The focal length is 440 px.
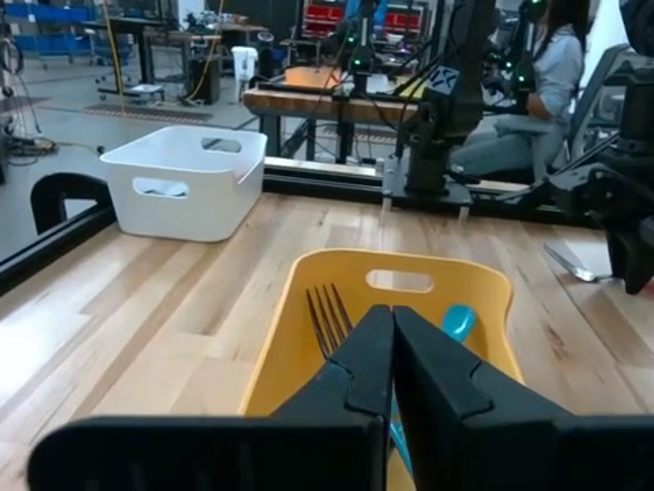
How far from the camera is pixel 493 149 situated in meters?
1.844

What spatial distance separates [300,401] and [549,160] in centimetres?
203.5

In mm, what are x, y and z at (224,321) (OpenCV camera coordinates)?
(-83, 61, 362)

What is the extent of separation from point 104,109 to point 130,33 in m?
0.878

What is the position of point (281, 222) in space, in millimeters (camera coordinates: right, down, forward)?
(-55, -27, 548)

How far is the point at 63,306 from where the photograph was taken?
1.204 feet

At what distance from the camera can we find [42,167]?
3.367 metres

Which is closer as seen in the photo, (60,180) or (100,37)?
(60,180)

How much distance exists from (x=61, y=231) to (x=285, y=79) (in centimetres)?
148.8

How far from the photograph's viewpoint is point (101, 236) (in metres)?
0.482

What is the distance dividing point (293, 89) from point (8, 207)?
2082 millimetres

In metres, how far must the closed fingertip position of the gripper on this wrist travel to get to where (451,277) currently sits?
0.226

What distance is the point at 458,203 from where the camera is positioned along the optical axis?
59.3cm

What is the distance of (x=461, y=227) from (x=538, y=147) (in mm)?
1480

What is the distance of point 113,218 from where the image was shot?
0.515 meters

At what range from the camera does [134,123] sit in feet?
14.417

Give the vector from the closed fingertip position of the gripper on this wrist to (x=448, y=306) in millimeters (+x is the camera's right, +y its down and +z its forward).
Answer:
(74, 25, 215)

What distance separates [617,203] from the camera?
39.4 cm

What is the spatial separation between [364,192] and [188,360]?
380 mm

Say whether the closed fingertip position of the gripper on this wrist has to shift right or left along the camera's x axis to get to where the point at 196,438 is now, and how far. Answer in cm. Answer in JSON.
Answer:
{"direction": "left", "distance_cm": 2.7}

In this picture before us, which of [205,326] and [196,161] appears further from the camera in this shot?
[196,161]

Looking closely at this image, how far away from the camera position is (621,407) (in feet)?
0.962

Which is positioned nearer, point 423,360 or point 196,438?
point 196,438

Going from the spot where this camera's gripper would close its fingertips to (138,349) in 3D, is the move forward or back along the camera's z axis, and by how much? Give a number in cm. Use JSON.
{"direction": "forward", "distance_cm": 21.7}

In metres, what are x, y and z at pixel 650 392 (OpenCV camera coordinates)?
(0.238, 0.108, 0.307)

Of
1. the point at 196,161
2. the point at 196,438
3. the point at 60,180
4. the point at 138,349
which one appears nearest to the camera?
the point at 196,438

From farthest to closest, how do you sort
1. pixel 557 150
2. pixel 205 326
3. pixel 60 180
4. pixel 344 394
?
pixel 557 150 → pixel 60 180 → pixel 205 326 → pixel 344 394
